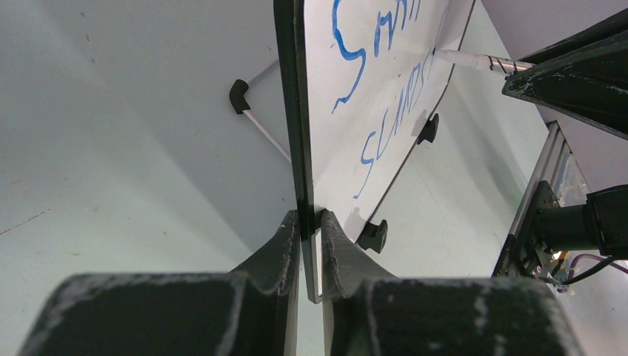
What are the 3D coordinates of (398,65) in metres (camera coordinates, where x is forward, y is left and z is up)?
(0.166, -0.043, 0.059)

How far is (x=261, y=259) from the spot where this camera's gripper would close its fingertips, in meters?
0.06

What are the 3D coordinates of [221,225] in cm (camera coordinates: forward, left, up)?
(21.0, 6.3, -3.1)

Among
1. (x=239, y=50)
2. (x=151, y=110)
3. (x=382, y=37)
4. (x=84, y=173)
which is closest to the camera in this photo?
(x=382, y=37)

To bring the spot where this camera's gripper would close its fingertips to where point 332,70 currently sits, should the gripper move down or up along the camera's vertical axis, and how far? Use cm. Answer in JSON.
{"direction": "up", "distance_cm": 5.4}

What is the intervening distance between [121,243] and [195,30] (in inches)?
6.17

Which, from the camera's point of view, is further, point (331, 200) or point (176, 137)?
point (176, 137)

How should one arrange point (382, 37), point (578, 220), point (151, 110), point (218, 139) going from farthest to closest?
point (578, 220) > point (218, 139) > point (151, 110) > point (382, 37)

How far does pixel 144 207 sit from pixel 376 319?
188 millimetres

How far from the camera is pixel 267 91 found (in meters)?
0.26

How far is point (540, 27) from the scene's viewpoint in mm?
586

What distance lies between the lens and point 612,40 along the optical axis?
6.86 inches

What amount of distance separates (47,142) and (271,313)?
0.18 metres

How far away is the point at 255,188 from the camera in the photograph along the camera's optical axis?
0.759 ft

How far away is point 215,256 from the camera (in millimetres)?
204

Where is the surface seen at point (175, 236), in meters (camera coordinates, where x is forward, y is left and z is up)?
(0.193, 0.085, -0.036)

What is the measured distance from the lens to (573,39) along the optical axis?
0.621 feet

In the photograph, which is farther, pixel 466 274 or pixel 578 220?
pixel 578 220

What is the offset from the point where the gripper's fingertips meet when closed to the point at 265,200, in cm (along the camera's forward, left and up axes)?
(8.5, 3.6, 0.3)

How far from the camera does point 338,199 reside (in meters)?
0.16

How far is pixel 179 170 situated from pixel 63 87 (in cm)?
7.6

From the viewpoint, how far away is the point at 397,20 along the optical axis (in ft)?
0.46

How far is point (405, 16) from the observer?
147 mm

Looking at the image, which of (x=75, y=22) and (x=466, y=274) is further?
(x=466, y=274)

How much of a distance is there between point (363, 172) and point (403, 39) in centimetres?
7.4

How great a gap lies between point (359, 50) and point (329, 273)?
0.08m

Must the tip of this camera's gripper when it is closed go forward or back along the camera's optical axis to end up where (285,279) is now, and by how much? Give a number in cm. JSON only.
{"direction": "back", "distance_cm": 7.8}
